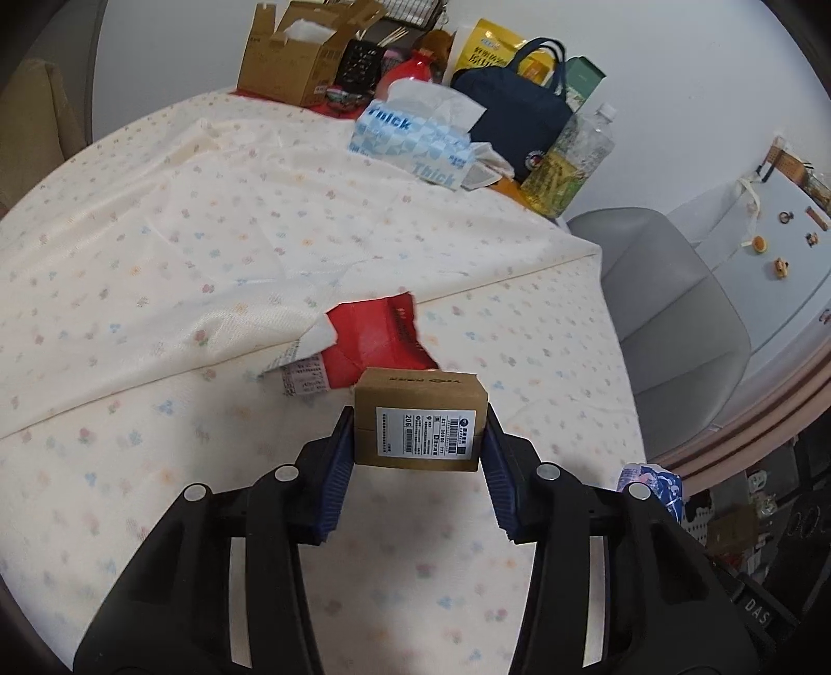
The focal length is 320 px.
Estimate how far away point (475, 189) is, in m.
0.404
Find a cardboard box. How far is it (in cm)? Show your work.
Pixel: (414, 418)
Opposite edges: (354, 417), (484, 422)
Apparent size = √((484 − 354)² + (422 − 417)²) = 130 px
Physical size ≈ 4.4 cm
Distance from the camera = focal length × physical size / apparent size = 320 × 4.4 / 130 = 10.8 cm
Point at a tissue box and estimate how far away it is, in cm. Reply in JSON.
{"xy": [428, 148], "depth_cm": 30.8}
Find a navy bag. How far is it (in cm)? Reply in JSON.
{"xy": [526, 116], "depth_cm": 43.4}
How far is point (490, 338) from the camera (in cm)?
23.6
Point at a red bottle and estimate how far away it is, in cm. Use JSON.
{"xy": [416, 69], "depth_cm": 41.0}
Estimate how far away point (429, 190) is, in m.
0.316
